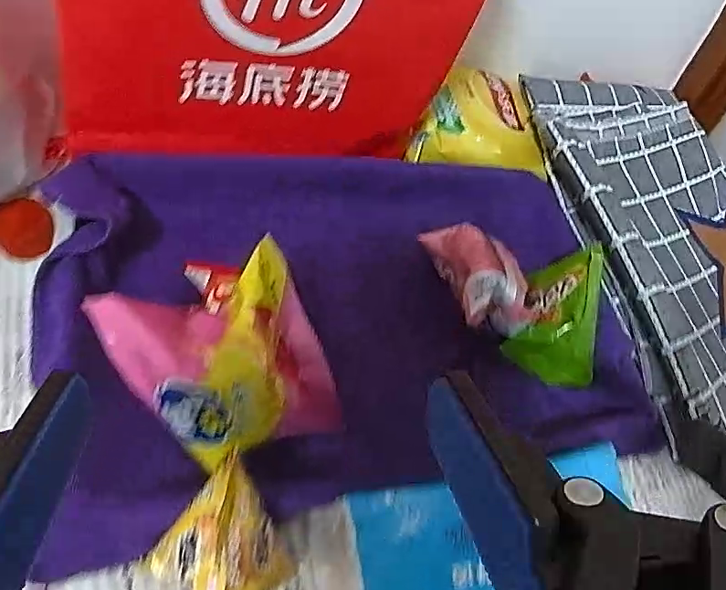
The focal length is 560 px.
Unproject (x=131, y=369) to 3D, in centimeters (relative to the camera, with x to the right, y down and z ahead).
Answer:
(-9.0, 3.1, 20.7)

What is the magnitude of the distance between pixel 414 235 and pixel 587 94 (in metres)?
0.244

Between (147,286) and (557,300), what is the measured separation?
0.802 feet

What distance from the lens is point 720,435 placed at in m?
0.168

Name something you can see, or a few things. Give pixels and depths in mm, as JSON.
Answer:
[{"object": "small red packet", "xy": [210, 284], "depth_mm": 287}, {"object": "pink packet", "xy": [475, 270], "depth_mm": 320}, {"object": "pink-and-yellow snack pack", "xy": [215, 375], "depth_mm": 206}, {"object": "blue pack", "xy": [425, 576], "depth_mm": 208}, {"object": "purple cloth", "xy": [361, 202], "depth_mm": 373}, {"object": "yellow packet", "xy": [224, 549], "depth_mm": 177}]

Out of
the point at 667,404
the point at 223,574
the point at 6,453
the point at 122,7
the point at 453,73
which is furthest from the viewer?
the point at 453,73

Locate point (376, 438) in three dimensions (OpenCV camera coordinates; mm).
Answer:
(9, 76, 294)

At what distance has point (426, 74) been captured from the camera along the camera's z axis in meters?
0.318

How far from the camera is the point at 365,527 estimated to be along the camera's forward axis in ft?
0.704

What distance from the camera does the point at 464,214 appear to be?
399 mm

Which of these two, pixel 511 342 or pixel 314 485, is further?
pixel 511 342

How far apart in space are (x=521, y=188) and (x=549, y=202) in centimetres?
2.4

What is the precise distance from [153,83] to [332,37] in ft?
0.330

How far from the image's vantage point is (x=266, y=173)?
33.9cm

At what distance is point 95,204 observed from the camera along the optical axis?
27.2cm

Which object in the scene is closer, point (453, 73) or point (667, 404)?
point (667, 404)

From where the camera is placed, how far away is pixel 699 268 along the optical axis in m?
0.455

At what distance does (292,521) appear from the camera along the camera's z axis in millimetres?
255
